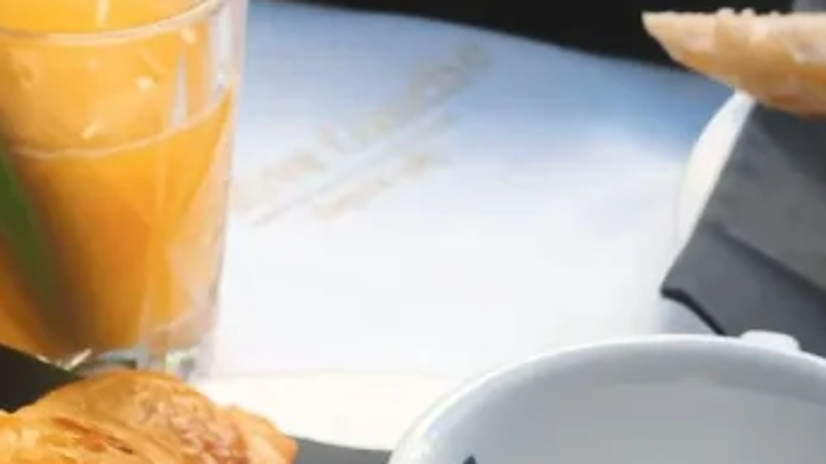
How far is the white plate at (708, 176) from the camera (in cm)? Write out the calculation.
Edges: (747, 96), (677, 242)
Real span ≈ 4.9 cm
Span in pixels = √((747 - 677)² + (242 - 96)²) = 162 px
Focal length ≈ 2870 px
Distance from the camera = focal length · real span / span in pixels = 2870 · 4.9 / 162 = 86.8 cm
